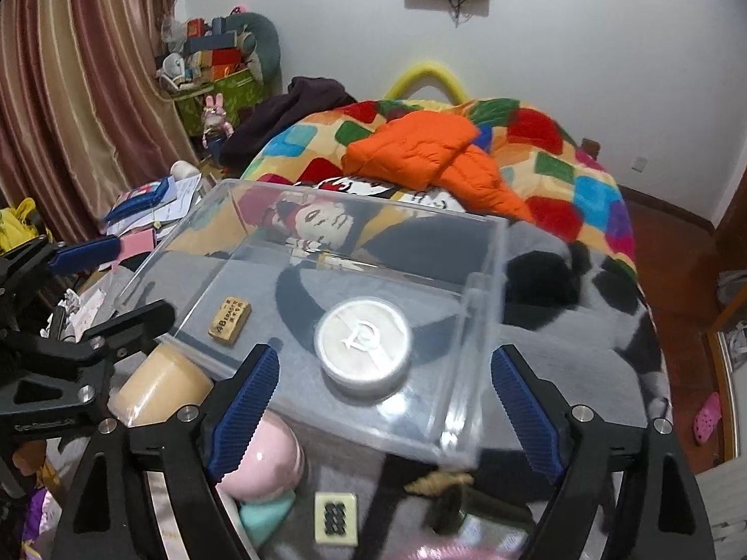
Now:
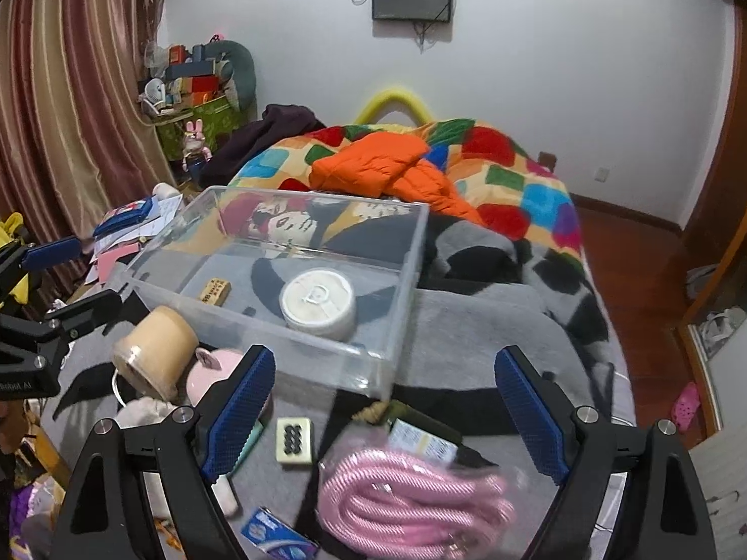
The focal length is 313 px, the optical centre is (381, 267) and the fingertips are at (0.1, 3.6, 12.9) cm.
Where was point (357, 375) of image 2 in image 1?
[412, 439]
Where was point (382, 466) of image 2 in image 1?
out of view
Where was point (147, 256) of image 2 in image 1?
[155, 260]
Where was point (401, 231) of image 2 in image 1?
[466, 249]
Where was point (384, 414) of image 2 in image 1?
[445, 491]
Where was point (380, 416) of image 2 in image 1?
[440, 491]
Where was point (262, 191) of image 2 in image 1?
[287, 175]
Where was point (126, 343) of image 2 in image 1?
[122, 401]
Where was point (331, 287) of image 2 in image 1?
[381, 326]
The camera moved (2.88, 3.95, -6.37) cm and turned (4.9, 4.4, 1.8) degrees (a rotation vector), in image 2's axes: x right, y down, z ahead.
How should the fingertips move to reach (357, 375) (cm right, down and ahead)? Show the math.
Match in image 1: (412, 439)
Lens distortion: too large to triangulate
Depth by eye ≈ 19.8 cm
Right of the camera ≈ -1.6 cm
Down from the camera ≈ 7.1 cm
Offset = (right, down, depth) − fingertips = (-1.6, 7.1, 19.8) − (0.1, 3.6, 12.9) = (-1.7, 3.5, 6.9) cm
If I closed now, would that point be between the fingertips? no
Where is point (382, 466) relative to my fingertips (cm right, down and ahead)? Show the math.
Match in image 1: out of view, so can't triangulate
Depth by eye ≈ 14.5 cm
Right of the camera ≈ 0.0 cm
Down from the camera ≈ 10.7 cm
Offset = (right, down, depth) − fingertips = (0.0, 10.7, 14.5) − (0.1, 3.6, 12.9) = (-0.1, 7.1, 1.6) cm
If I closed now, would that point be between the fingertips? no
